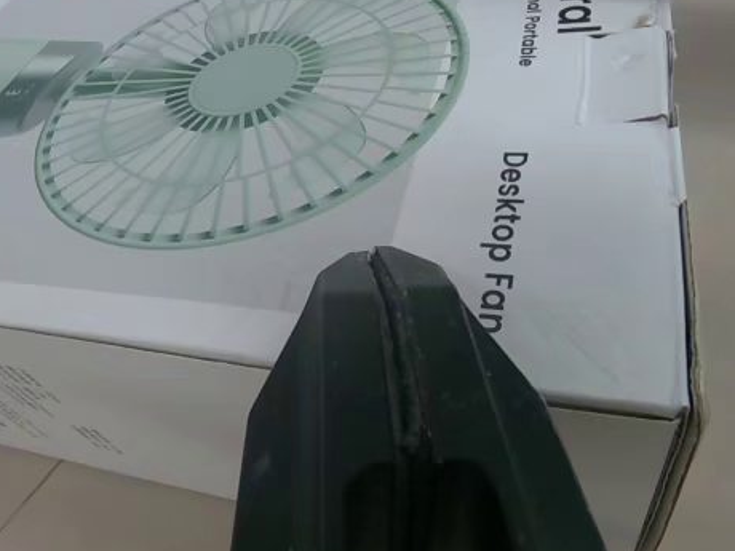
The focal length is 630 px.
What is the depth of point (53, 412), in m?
0.16
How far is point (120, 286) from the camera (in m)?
0.12
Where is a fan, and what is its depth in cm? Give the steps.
Pixel: (272, 96)
Opposite edges: (42, 192), (459, 25)
Apparent size = √((459 − 42)² + (192 − 25)²) = 449 px
Actual size ≈ 10.6 cm
Distance = focal length × actual size ÷ apparent size = 630 × 10.6 ÷ 449 = 14.9 cm
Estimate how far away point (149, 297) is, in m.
0.12
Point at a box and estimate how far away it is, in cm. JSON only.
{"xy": [98, 186], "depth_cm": 14.2}
